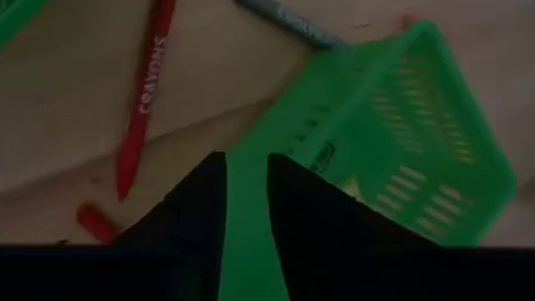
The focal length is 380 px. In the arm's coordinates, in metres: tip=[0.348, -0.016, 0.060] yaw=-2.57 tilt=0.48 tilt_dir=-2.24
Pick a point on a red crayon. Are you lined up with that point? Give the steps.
Red crayon: at (145, 84)
Spot straight below the gripper: (170, 122)
Gap right in the picture ≈ -0.012 m
Gap up in the picture ≈ 0.018 m
Picture right, in the arm's axes = (cos(yaw), sin(yaw)) = (cos(-2.57), sin(-2.57)) = (-0.841, -0.541)
Picture up, in the arm's axes = (-sin(yaw), cos(yaw)) = (0.541, -0.841)
Move = gap right · picture right + gap up · picture up = -0.012 · (-0.841, -0.541) + 0.018 · (0.541, -0.841) = (0.020, -0.009) m
New position = tip + move = (0.348, -0.016) + (0.020, -0.009) = (0.368, -0.025) m
Length of the move = √(0.020² + (-0.009)²) = 0.022 m
Lined up (within 0.02 m)? 0.022 ≥ 0.02, so no
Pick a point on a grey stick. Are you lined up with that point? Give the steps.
Grey stick: at (290, 18)
Spot straight below the gripper: (170, 122)
Gap right in the picture ≈ 0.057 m
Gap up in the picture ≈ 0.046 m
Picture right, in the arm's axes = (cos(yaw), sin(yaw)) = (cos(-2.57), sin(-2.57)) = (-0.841, -0.541)
Picture up, in the arm's axes = (-sin(yaw), cos(yaw)) = (0.541, -0.841)
Move = gap right · picture right + gap up · picture up = 0.057 · (-0.841, -0.541) + 0.046 · (0.541, -0.841) = (-0.023, -0.070) m
New position = tip + move = (0.348, -0.016) + (-0.023, -0.070) = (0.325, -0.086) m
Length of the move = √((-0.023)² + (-0.070)²) = 0.074 m
Lined up (within 0.02 m)? 0.074 ≥ 0.02, so no
